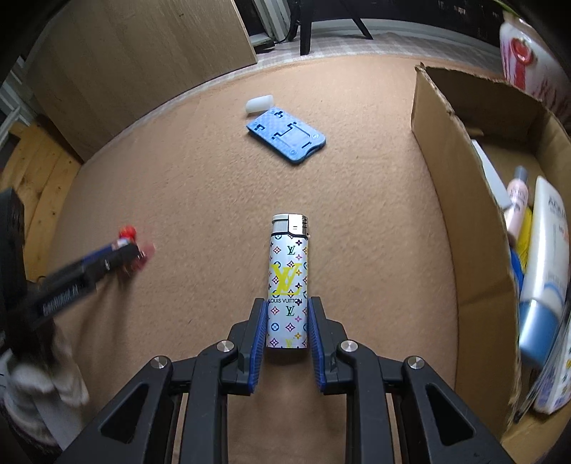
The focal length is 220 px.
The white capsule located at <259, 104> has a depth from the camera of 20 cm.
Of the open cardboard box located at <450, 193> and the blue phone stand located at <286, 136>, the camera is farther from the blue phone stand.
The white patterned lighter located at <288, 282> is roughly 2 cm across.
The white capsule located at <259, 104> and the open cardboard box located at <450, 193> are 20 cm apart.
